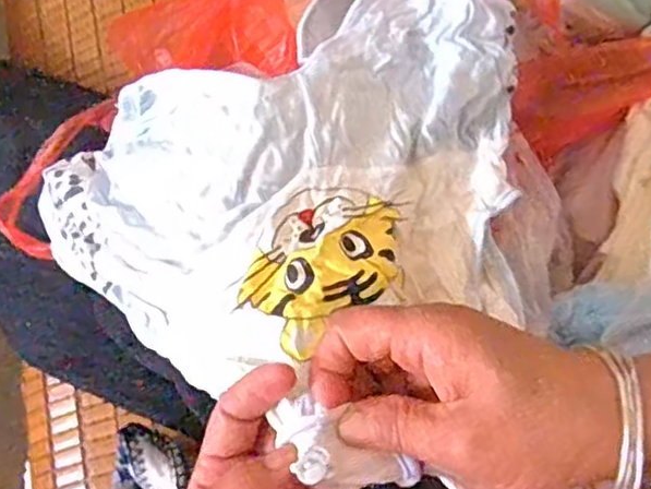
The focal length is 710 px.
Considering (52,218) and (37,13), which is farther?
(37,13)

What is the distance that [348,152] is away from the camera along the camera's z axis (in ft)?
1.300

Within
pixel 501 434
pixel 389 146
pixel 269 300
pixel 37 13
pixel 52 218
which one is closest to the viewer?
pixel 501 434

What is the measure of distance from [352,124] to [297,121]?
32 mm

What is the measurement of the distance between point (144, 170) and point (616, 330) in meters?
0.265

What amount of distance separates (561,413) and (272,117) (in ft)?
0.678

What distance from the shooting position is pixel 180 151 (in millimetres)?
399

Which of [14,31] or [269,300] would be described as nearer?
[269,300]

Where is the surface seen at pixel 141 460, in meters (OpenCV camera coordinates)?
(-0.129, 0.148, 0.492)

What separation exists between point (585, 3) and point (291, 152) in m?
0.256

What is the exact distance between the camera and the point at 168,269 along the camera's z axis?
1.299 ft

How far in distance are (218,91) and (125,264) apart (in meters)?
0.117

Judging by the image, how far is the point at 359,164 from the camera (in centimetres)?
39.7

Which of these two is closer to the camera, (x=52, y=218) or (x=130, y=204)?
(x=130, y=204)

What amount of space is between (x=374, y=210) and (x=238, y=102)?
9.7 centimetres

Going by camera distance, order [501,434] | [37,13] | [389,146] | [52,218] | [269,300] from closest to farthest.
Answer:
1. [501,434]
2. [269,300]
3. [389,146]
4. [52,218]
5. [37,13]

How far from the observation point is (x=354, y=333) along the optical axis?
1.001 ft

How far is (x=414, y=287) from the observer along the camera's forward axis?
0.401 metres

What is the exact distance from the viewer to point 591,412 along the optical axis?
277 millimetres

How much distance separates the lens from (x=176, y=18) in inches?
19.52

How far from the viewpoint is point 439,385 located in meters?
0.294

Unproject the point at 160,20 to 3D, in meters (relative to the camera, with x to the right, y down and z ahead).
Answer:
(-0.120, -0.163, 0.496)

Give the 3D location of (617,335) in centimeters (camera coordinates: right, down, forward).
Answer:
(13.6, 4.2, 36.7)
